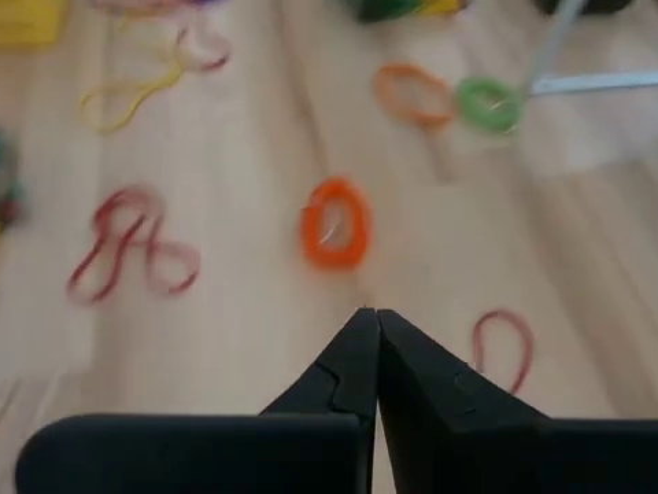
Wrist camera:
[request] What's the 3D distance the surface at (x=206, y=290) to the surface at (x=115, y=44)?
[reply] ~0.217 m
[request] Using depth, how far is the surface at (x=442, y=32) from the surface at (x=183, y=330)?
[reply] ~0.319 m
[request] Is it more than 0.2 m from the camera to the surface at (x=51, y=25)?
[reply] Yes
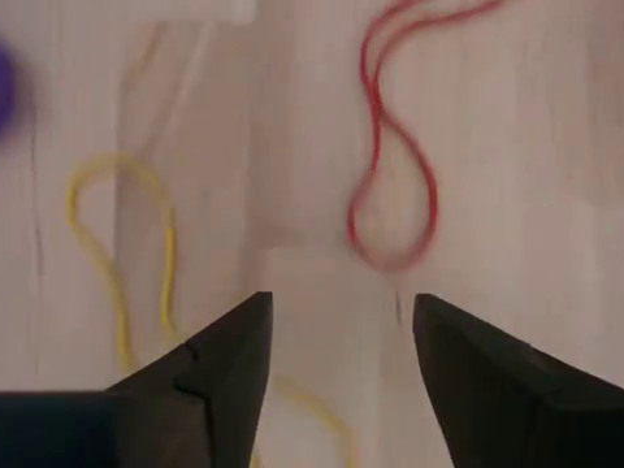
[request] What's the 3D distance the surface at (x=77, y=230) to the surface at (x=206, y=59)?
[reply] ~0.073 m
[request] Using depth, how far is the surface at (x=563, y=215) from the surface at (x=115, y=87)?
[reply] ~0.161 m
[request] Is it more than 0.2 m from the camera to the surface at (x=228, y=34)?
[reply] No
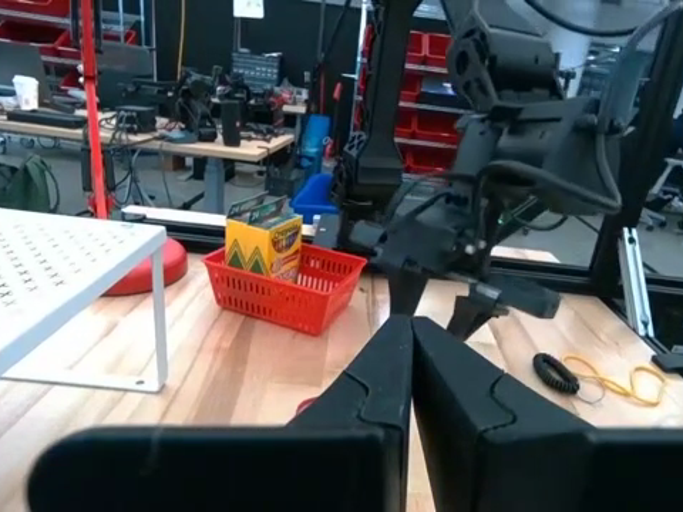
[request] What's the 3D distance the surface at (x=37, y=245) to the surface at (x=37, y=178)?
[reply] ~2.864 m
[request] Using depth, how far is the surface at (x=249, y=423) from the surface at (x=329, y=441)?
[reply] ~0.348 m
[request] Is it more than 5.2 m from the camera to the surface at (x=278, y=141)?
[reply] No
